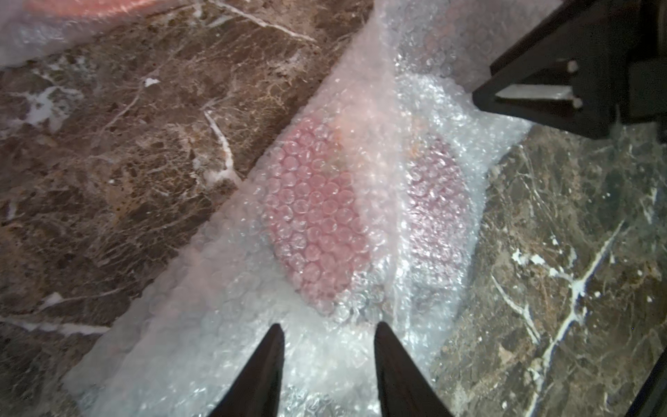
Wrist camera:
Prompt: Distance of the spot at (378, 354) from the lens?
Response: 8.8 cm.

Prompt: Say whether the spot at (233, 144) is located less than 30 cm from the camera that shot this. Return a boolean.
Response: True

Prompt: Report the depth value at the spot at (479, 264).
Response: 20.6 cm.

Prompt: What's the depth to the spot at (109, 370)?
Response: 14.0 cm.

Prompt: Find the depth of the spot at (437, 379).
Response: 18.5 cm.

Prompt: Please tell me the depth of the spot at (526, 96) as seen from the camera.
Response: 15.2 cm.

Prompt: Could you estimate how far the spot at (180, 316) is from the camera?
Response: 15.1 cm.

